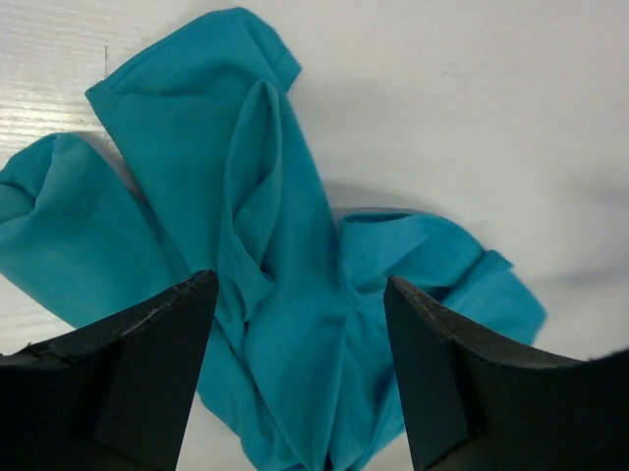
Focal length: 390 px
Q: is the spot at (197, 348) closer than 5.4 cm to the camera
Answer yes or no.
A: no
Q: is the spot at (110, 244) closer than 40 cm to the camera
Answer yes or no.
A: yes
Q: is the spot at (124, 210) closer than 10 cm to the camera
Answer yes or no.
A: no
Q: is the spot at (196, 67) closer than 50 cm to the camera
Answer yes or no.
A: yes
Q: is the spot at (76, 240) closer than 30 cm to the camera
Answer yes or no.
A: yes
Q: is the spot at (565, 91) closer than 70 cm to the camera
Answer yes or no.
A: yes
